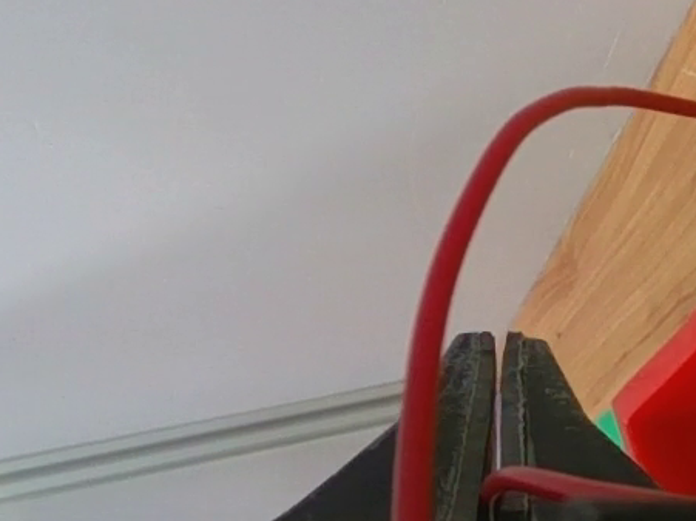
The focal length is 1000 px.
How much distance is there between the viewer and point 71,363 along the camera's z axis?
2.163ft

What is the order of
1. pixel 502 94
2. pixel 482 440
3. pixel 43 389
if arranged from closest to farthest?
pixel 482 440
pixel 502 94
pixel 43 389

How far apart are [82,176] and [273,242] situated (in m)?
0.127

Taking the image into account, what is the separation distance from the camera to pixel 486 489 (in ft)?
0.292

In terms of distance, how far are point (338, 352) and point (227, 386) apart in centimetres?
9.2

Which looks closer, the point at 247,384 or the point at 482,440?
the point at 482,440

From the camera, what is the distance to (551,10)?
37.2 cm

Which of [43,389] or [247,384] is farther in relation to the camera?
[247,384]

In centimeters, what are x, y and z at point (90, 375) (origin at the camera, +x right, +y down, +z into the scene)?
(-16.6, 7.6, 68.8)

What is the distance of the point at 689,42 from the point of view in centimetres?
39.2

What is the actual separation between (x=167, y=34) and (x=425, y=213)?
0.221 metres

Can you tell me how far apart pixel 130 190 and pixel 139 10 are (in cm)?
13.2

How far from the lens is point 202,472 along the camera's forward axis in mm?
887

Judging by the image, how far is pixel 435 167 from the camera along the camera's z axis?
0.482 m

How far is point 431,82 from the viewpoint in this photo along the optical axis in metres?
0.407

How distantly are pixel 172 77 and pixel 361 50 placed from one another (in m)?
0.069

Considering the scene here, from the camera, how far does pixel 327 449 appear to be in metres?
0.893

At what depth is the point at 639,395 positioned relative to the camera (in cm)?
29.7

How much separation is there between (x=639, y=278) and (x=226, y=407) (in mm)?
446

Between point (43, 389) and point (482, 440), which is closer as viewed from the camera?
point (482, 440)

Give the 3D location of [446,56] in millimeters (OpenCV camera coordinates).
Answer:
(40, -81, 391)

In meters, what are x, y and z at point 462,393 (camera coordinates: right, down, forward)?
(0.014, 0.016, 0.116)

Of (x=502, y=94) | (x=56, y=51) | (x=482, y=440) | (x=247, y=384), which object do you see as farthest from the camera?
(x=247, y=384)
